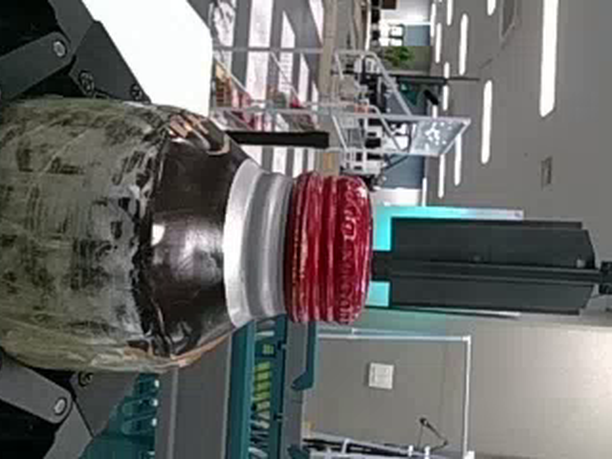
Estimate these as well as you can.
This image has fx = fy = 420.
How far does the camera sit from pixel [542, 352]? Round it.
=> Pixel [542, 352] sits about 206cm away.
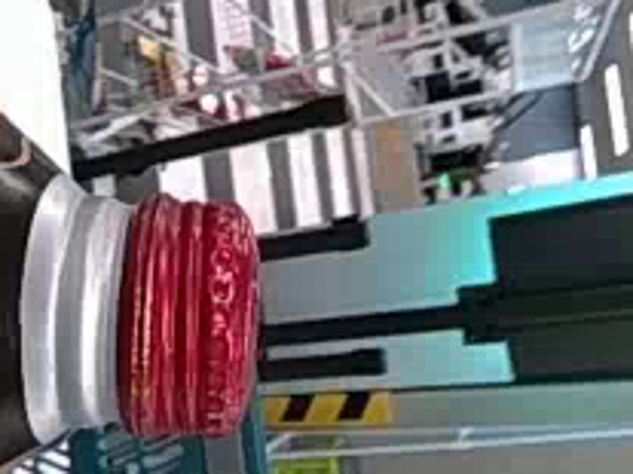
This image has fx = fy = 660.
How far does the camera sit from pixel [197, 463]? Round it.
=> Pixel [197, 463] sits about 44cm away.
